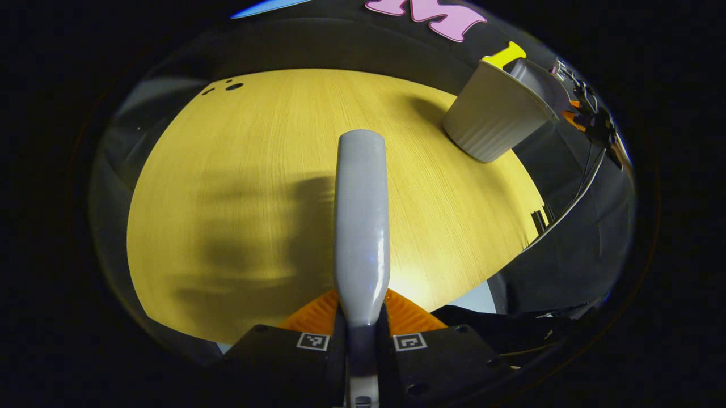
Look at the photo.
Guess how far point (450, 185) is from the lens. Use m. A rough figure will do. 0.30 m
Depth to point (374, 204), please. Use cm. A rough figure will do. 11 cm
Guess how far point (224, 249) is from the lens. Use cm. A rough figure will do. 16 cm
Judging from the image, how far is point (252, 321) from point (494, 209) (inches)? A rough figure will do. 18 in
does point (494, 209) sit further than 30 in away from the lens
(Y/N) N
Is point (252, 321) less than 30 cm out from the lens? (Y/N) Y
